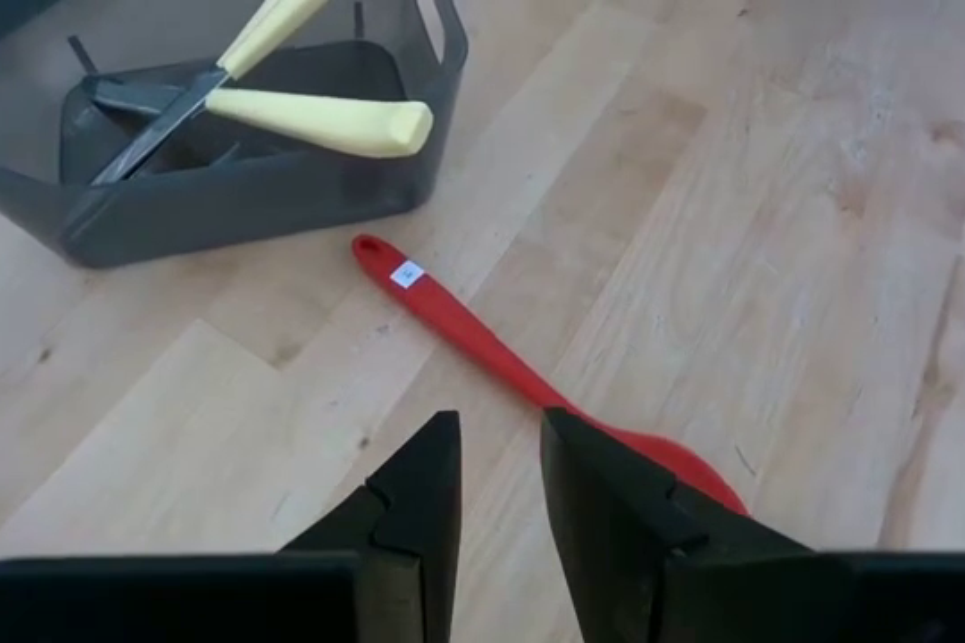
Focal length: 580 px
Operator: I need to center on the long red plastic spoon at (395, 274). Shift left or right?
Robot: left
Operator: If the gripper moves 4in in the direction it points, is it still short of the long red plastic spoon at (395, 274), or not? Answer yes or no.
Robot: yes
